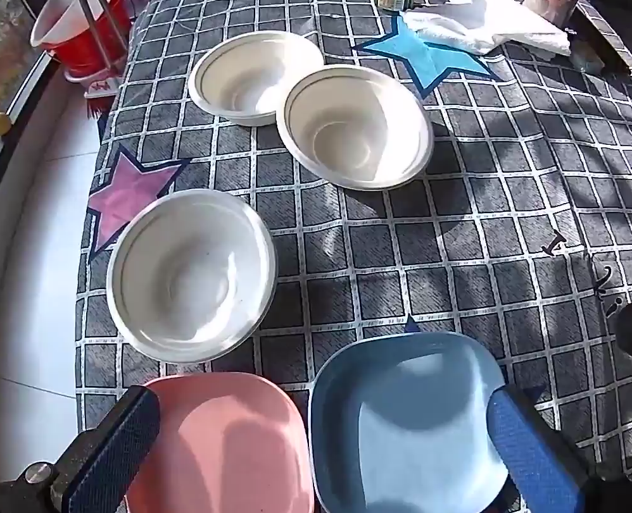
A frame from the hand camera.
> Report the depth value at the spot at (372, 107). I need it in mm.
That's 369 mm.
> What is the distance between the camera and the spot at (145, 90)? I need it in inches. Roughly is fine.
The camera is 17 in from the spot at (145, 90).
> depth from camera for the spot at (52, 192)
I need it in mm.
Somewhere near 1200 mm.
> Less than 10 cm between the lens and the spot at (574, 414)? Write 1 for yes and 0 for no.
0
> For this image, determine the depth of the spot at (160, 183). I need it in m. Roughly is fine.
Estimated at 0.37 m.
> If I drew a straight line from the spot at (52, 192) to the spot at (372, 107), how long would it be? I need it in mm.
About 1332 mm.
